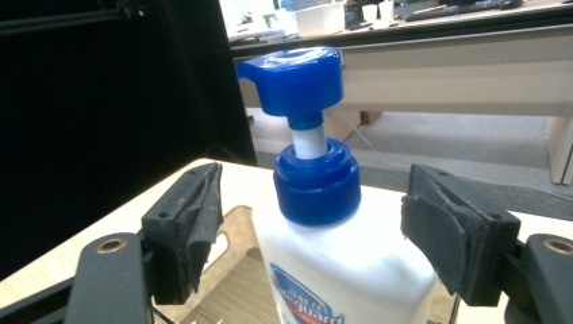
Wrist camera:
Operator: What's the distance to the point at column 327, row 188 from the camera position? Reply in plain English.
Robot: 4.6 inches, roughly.
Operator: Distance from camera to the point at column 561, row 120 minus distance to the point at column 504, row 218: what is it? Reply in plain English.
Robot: About 46.7 inches further away.
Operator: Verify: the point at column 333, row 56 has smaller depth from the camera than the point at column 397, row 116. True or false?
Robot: True.
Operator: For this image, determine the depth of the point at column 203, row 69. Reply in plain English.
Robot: Close to 54.7 inches.
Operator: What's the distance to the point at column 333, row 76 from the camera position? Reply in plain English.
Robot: 3.9 inches.
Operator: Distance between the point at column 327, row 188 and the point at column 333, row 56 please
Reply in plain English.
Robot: They're about 1.9 inches apart.
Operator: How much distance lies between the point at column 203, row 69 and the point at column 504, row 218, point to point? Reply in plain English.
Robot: About 57.7 inches.
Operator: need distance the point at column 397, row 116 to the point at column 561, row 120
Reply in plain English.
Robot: 35.8 inches
